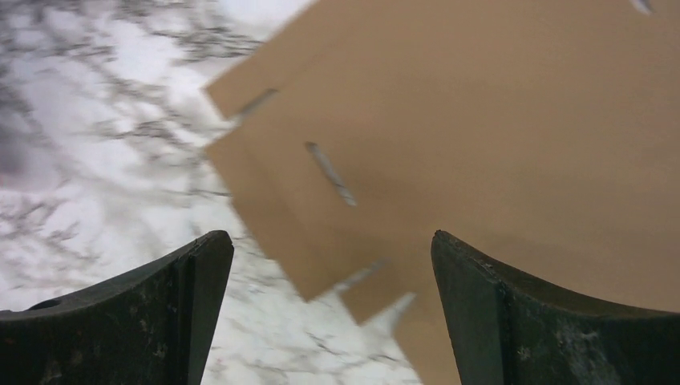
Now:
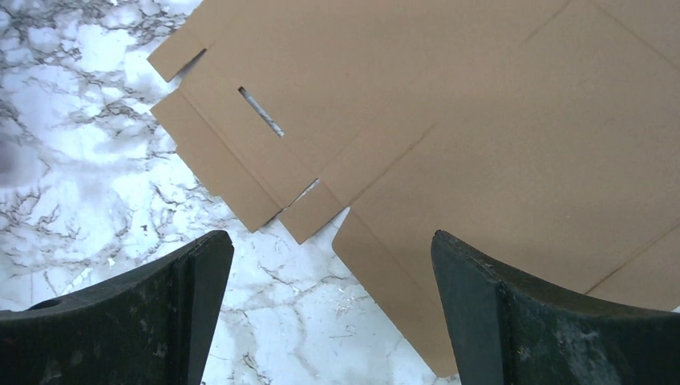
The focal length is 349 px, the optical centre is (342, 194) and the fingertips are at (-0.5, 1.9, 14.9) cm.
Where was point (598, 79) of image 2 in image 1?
out of view
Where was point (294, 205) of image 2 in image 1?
[355, 281]
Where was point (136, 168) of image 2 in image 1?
[173, 201]
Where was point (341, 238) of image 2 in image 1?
[402, 326]
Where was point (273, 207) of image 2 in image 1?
[332, 277]
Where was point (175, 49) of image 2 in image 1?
[238, 83]
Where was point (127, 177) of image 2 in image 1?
[161, 209]
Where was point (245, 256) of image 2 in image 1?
[292, 319]
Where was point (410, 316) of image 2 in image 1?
out of view
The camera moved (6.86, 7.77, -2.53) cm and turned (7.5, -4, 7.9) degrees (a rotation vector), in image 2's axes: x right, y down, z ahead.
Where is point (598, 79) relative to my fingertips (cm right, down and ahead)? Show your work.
In image 1: out of view, so can't triangulate
Depth by eye ≈ 20.3 cm
Right of the camera ≈ 15.1 cm
Down from the camera ≈ -6.8 cm
From the fingertips = (right, down, depth) − fingertips = (15.1, -6.8, 20.3) − (-0.5, 1.9, 14.9) = (15.6, -8.7, 5.4) cm
Between the fingers? no
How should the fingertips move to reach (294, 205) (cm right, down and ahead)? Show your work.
In image 1: (355, 281)
Lens distortion: small
Corrected for the turn = (355, 281) rotated by (-7.5, 4, -7.9) degrees = (396, 328)
Shift in y = 328 − 205 = 123 px
Pixels from centre = 328 − 194 = 134 px
Depth = (focal length × move down − pixels from centre × move ahead) / shift = (349 × 7.77 − 134 × (-2.53)) / 123 = (2711.73 − (-339.02)) / 123 = 3050.75 / 123 = 24.8 cm
Right of the camera = (x − centre x) × depth / focal length = (294 − 342) × 24.8 / 349 = -3.4 cm
Down from the camera = (y − centre y) × depth / focal length = (205 − 194) × 24.8 / 349 = 0.8 cm
From the fingertips = (right, down, depth) − fingertips = (-3.4, 0.8, 24.8) − (-0.5, 1.9, 14.9) = (-2.9, -1.1, 9.9) cm
Between the fingers? no
